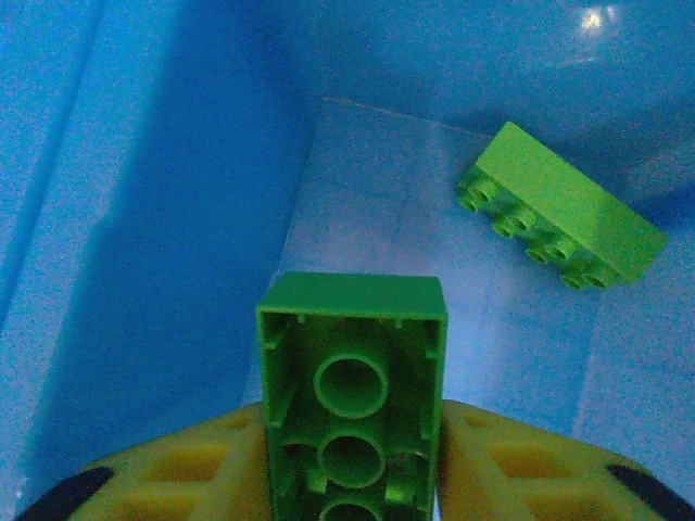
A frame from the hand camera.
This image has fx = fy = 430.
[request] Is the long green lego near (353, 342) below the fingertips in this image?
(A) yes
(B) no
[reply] B
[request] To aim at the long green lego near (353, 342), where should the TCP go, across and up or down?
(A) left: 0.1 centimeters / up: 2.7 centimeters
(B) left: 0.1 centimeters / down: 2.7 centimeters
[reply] A
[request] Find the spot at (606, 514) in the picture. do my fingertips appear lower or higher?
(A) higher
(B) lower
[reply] A
